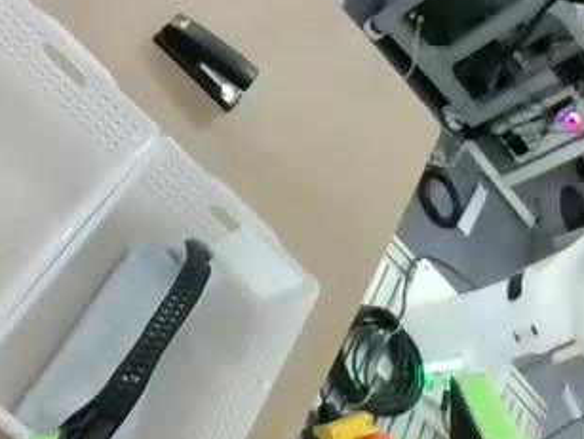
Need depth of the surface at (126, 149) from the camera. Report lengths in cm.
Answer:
About 61.9 cm from the camera.
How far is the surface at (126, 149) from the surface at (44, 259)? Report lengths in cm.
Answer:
Somewhere around 14.1 cm.
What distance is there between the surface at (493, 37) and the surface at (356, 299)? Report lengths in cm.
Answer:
~166.3 cm
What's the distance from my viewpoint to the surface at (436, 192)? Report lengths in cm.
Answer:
Somewhere near 215.9 cm.
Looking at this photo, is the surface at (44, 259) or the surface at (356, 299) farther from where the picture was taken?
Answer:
It would be the surface at (356, 299).
